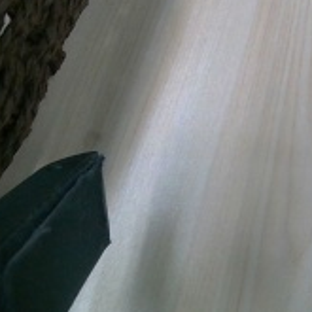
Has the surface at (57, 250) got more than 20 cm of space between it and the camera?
Nope
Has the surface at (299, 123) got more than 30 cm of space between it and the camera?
Nope
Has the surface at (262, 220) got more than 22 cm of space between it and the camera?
Nope
